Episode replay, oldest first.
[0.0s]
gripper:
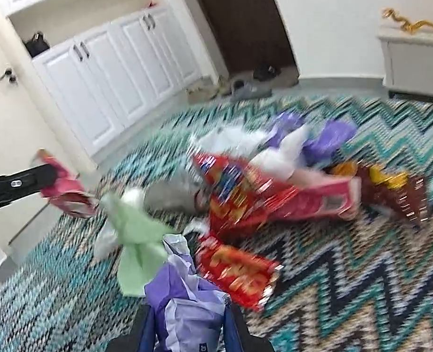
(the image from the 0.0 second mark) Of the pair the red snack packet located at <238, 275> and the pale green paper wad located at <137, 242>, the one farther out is the pale green paper wad.
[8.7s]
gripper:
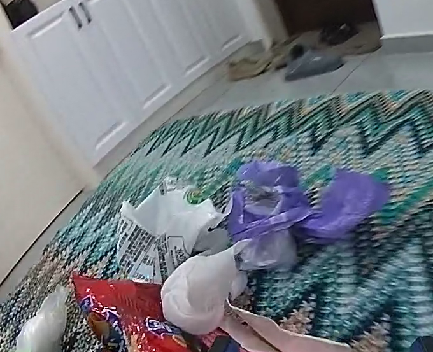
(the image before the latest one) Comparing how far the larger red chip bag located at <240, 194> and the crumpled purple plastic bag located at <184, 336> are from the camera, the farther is the larger red chip bag.
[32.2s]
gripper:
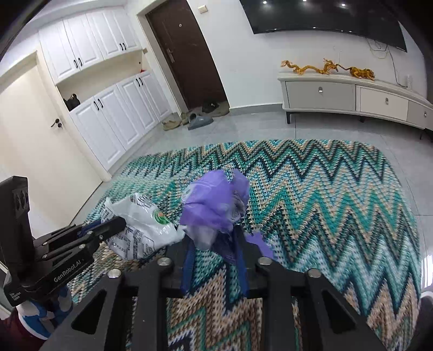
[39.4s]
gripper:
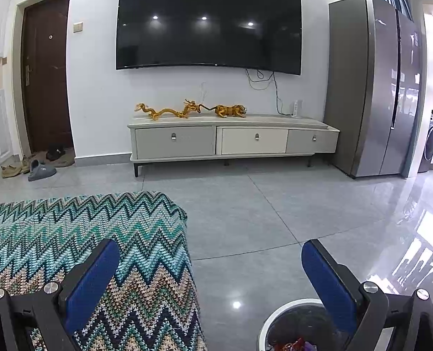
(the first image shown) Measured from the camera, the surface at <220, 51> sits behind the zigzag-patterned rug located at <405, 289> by 2574 millimeters.
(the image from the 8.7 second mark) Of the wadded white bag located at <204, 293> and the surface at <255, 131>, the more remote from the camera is the surface at <255, 131>.
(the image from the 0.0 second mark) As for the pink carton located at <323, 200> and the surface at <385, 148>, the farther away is the surface at <385, 148>.
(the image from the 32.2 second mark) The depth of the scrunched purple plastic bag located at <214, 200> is 99 millimeters.
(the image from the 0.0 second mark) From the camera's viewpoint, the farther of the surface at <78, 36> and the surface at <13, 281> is the surface at <78, 36>.
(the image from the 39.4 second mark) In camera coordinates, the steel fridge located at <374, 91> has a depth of 1369 millimeters.
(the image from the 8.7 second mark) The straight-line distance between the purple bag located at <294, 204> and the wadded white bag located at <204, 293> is 81 millimeters.
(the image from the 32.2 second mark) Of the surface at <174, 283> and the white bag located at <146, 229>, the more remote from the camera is the white bag located at <146, 229>.
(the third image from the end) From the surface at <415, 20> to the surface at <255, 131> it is 1543 millimeters.
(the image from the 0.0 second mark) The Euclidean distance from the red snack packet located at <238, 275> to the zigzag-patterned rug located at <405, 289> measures 120 millimeters.
